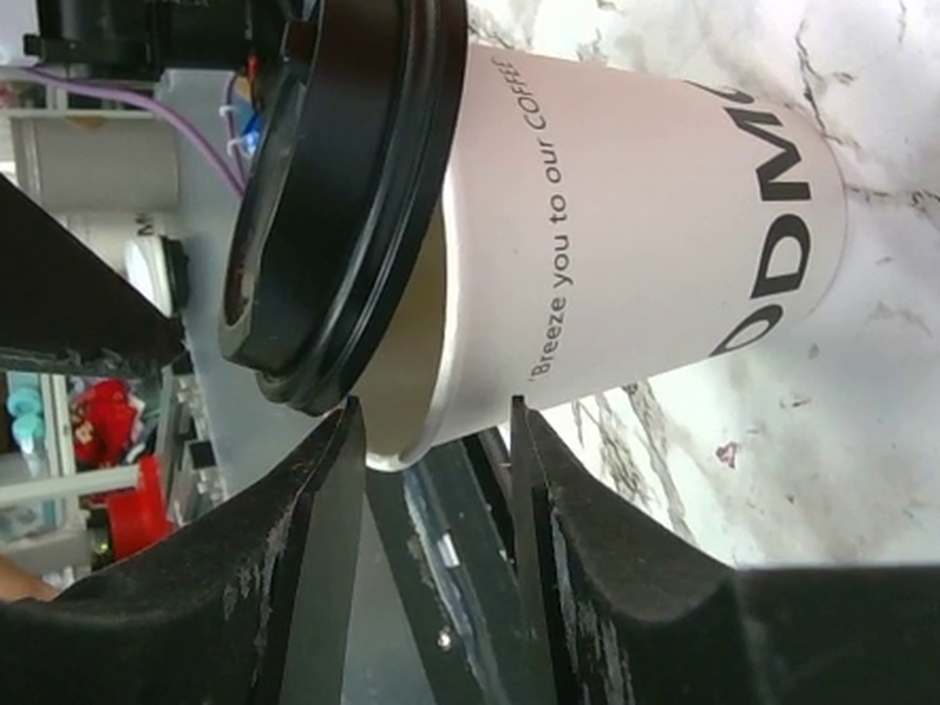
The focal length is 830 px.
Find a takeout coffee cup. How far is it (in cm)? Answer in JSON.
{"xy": [479, 227], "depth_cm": 13.3}
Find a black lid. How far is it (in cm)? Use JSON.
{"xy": [344, 189], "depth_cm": 13.2}
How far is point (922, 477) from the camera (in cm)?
18.2
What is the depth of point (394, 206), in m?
0.13
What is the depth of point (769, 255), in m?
0.18
